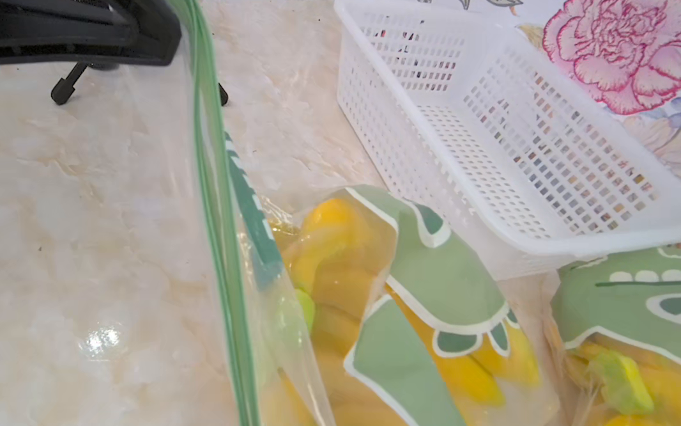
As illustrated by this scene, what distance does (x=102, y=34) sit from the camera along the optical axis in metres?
0.13

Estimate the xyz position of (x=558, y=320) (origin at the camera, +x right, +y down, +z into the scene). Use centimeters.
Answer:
(17.6, 8.5, 38.3)

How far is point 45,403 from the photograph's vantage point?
228 mm

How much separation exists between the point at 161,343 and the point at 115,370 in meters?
0.04

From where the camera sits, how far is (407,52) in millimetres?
572

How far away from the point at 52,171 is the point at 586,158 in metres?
0.55

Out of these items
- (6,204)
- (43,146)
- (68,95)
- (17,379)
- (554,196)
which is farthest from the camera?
(554,196)

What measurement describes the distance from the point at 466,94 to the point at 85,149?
0.50 meters

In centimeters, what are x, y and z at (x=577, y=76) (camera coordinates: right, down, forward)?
(27.5, -14.7, 58.6)

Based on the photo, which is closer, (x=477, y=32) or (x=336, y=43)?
(x=477, y=32)

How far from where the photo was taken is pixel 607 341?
1.109 feet

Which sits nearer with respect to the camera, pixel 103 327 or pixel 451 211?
pixel 103 327

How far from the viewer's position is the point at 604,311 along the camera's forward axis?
14.07 inches

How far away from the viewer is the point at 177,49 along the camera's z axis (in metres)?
0.14

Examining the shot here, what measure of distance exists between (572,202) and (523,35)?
0.21 m

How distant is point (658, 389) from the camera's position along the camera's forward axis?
12.23 inches

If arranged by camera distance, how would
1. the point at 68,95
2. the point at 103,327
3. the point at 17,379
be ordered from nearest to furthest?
1. the point at 17,379
2. the point at 103,327
3. the point at 68,95

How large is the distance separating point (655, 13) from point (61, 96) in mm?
609

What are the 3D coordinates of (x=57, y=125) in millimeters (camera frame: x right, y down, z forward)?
(-268, -78, 376)

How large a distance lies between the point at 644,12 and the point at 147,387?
59.3cm

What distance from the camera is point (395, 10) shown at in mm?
534

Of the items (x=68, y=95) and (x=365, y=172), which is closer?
(x=68, y=95)

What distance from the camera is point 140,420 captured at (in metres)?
0.24
